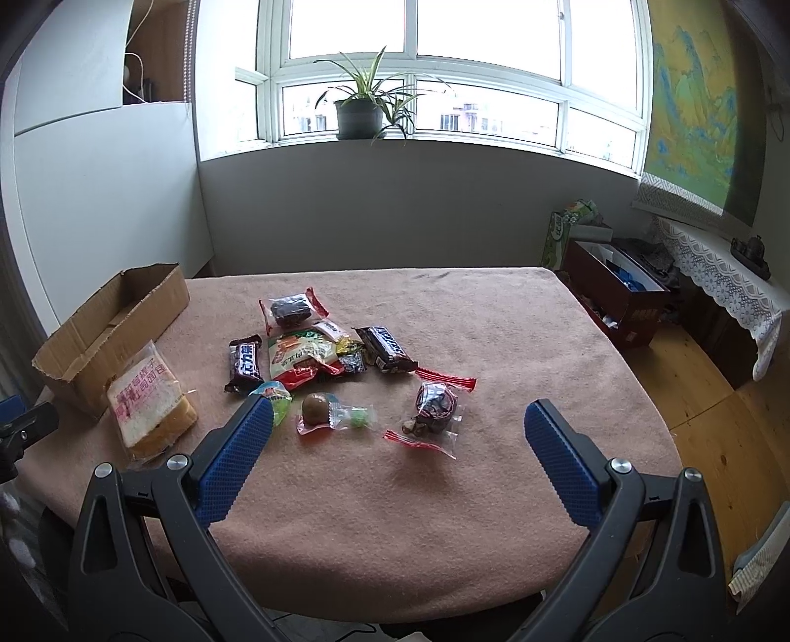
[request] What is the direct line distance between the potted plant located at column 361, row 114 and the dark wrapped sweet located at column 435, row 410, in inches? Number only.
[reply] 30.8
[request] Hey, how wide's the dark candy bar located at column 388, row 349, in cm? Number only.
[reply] 3.2
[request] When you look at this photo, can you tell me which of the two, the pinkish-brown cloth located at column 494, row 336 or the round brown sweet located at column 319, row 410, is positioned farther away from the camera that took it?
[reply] pinkish-brown cloth
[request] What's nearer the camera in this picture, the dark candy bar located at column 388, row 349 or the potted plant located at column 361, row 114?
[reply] dark candy bar
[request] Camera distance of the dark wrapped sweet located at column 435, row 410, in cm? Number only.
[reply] 22.1
